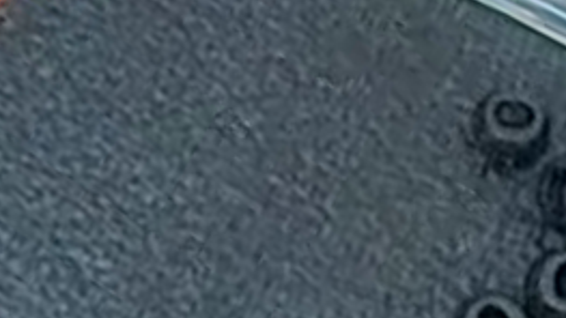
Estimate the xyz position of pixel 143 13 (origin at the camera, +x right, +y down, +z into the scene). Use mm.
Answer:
(-35, -36, 350)

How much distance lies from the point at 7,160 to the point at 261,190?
2.36 inches

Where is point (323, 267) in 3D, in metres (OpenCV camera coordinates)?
(0.009, 0.025, 0.323)

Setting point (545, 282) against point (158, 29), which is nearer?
point (545, 282)

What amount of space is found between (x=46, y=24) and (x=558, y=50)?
126mm

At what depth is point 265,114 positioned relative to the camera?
338 mm

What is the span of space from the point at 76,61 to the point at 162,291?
6.3cm

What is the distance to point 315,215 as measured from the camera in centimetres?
32.8

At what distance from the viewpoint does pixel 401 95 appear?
1.116 ft

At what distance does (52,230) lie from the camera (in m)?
0.325

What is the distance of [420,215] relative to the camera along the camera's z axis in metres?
0.328

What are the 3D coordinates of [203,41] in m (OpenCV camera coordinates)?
(-0.020, -0.029, 0.346)

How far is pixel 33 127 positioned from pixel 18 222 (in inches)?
0.96

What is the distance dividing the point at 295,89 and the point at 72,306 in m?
0.075

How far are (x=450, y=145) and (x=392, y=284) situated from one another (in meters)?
0.037

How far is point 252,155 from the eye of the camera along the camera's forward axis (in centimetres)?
33.3

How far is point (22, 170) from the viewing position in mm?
331

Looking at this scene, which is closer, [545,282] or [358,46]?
[545,282]

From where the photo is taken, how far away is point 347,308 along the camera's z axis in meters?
0.319

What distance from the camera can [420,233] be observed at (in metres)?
0.326

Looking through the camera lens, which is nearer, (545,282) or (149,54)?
(545,282)
